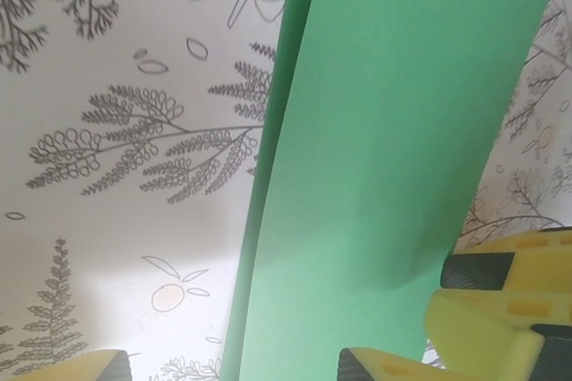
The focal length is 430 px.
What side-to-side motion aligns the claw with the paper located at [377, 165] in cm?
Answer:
right 4.2cm
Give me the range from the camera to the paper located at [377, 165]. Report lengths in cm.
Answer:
12.5cm
